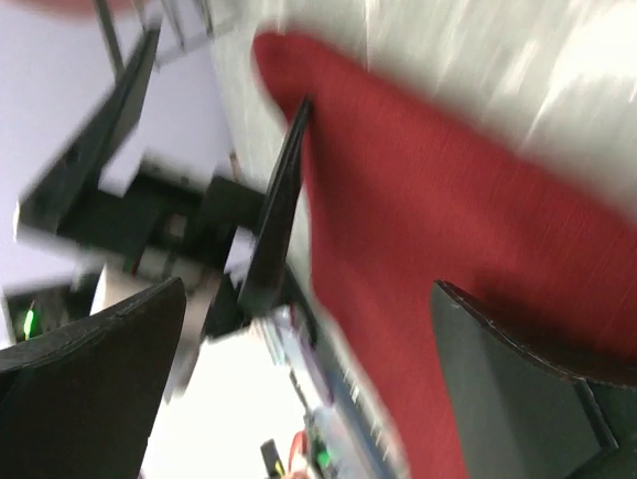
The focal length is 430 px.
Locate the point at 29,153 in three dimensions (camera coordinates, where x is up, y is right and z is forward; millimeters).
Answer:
(130, -441, 655)

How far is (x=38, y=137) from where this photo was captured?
2.115 feet

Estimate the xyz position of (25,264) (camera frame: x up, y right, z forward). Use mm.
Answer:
(-44, -516, 759)

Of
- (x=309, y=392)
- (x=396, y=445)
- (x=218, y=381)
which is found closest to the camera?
(x=396, y=445)

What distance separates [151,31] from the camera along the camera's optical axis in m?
0.227

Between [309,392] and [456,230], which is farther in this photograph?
[309,392]

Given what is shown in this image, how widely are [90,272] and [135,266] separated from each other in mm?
81

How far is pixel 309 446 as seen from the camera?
3.300ft

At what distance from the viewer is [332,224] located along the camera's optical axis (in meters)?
0.290

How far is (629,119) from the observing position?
3.26 inches

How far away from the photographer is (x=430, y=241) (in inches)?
6.72

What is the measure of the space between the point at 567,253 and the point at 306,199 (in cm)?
24.4

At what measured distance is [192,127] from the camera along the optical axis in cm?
72.5

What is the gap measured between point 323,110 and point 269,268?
91 millimetres

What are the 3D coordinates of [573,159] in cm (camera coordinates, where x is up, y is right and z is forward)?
(1.8, 5.8, 9.8)

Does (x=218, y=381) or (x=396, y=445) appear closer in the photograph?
(x=396, y=445)

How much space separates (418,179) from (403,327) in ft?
0.324

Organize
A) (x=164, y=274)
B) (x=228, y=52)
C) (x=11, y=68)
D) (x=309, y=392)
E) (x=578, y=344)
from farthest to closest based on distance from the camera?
(x=309, y=392) > (x=11, y=68) > (x=228, y=52) > (x=164, y=274) > (x=578, y=344)

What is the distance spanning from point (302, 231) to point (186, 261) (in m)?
0.171

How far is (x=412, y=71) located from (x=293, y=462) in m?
1.090

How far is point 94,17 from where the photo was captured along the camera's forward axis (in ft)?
1.154

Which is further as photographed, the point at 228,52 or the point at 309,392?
the point at 309,392

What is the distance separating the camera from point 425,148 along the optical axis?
0.494 feet
